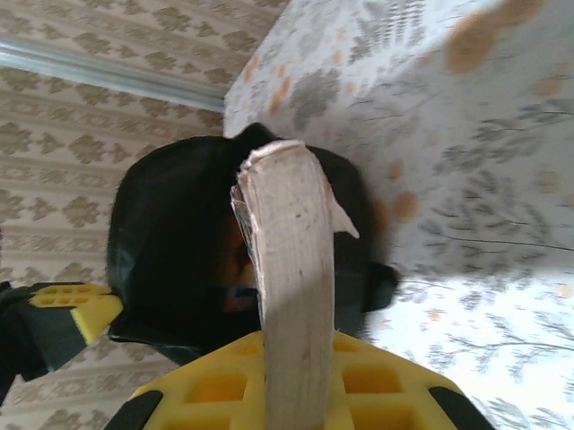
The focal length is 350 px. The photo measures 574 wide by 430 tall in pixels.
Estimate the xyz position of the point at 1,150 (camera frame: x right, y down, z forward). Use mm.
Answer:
(-578, -130, 693)

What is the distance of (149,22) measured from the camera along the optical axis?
0.670 meters

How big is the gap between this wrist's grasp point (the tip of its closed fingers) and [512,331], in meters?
0.207

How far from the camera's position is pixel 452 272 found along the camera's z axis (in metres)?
0.275

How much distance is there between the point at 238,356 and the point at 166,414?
21 mm

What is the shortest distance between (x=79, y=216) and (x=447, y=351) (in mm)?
745

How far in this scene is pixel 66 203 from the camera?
73.2 centimetres

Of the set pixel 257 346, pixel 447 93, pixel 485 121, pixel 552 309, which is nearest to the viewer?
pixel 257 346

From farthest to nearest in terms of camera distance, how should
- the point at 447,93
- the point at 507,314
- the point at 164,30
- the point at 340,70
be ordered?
the point at 164,30
the point at 340,70
the point at 447,93
the point at 507,314

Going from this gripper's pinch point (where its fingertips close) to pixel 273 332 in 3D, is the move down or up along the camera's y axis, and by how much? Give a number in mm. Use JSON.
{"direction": "up", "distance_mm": 17}

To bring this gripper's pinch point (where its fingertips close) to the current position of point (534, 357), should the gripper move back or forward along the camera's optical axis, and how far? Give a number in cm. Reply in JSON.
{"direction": "forward", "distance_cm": 12.5}

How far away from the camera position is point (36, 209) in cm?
70.4

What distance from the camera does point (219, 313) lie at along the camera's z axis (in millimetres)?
347

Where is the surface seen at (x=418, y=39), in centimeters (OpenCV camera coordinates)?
(12.0, -16.3, 32.3)

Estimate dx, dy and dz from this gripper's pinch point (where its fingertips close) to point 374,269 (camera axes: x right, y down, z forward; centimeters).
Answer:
(8.0, 1.7, 24.3)

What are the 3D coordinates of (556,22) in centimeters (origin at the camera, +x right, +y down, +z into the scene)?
(17.1, -12.3, 22.2)

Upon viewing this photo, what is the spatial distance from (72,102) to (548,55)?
0.860 metres

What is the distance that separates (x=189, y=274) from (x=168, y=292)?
25 millimetres

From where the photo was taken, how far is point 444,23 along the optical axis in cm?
29.9

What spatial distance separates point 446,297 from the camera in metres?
0.278

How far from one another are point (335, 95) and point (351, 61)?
43mm

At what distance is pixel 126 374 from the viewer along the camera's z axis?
0.728m

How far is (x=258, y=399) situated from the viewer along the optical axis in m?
0.061

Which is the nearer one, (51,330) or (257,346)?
(257,346)

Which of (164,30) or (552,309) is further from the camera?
(164,30)

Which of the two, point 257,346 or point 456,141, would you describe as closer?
point 257,346

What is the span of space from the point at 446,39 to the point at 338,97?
0.509ft
